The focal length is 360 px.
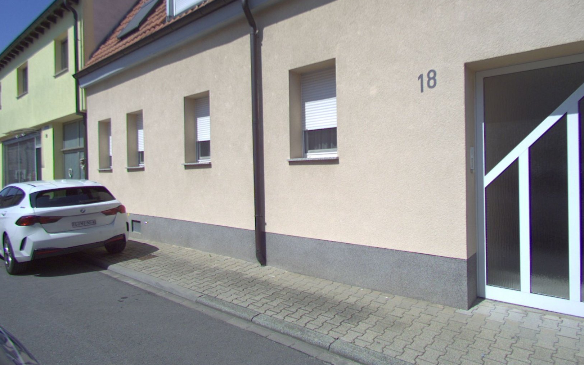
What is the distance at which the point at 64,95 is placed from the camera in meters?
11.1

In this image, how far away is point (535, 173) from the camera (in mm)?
3532

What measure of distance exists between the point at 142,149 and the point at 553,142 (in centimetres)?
806

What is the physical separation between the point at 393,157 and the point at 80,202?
5.06m

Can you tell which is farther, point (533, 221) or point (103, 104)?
point (103, 104)

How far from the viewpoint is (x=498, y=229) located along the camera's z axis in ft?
12.0

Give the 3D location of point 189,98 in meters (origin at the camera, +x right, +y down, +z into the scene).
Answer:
(-2.03, -1.61, 7.08)

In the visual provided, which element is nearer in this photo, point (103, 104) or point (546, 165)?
point (546, 165)

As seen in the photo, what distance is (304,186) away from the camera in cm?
498

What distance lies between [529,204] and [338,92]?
8.69 feet

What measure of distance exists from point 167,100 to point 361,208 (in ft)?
15.9

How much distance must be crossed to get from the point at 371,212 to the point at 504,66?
2096 millimetres

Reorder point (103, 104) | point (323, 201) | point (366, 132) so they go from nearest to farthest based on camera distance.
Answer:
point (366, 132) → point (323, 201) → point (103, 104)

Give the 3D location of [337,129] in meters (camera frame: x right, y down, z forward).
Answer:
(0.65, -0.74, 5.07)

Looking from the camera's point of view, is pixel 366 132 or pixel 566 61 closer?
pixel 566 61

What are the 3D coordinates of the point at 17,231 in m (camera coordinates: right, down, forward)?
(-4.15, 0.72, 5.54)

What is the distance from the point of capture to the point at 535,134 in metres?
3.53

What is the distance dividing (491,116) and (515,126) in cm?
26

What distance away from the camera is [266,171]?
18.0ft

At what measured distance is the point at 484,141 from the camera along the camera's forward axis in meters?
3.83

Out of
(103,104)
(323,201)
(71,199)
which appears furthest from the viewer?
(103,104)

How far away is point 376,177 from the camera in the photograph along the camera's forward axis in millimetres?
4258

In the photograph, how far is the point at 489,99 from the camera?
378cm
